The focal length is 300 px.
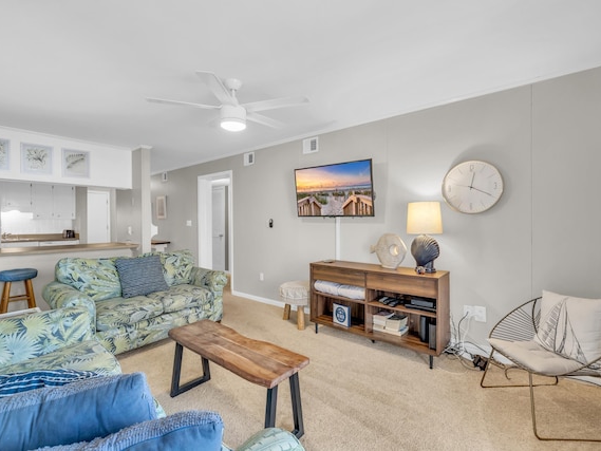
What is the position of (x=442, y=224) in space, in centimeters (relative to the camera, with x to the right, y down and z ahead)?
(133, -1, 280)

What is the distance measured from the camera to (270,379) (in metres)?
1.52

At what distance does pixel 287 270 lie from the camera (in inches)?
165

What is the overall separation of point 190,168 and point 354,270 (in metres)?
4.07

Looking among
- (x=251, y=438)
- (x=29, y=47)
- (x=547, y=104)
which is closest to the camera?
(x=251, y=438)

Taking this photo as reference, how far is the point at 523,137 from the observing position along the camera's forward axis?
2.49 m

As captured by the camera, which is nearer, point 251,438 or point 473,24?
point 251,438

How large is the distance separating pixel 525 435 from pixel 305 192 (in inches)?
115

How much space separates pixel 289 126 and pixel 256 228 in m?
1.70

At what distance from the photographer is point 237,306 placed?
4.28 m

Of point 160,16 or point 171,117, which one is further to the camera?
point 171,117

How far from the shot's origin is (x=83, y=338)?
202cm

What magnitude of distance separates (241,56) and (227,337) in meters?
1.96

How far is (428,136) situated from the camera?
2.95 meters

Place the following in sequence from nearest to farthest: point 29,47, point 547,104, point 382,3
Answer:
1. point 382,3
2. point 29,47
3. point 547,104

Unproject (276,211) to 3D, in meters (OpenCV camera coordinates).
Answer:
(-0.36, -0.20, 4.31)

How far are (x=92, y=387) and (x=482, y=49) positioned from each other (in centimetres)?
272

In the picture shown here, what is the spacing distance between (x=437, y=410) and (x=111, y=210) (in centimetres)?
545

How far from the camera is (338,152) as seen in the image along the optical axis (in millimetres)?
3638

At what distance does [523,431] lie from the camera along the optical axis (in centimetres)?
177

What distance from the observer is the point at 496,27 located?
1.81m

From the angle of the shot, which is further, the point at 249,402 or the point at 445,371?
the point at 445,371

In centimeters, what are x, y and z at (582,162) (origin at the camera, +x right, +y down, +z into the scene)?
(215, -48, 227)
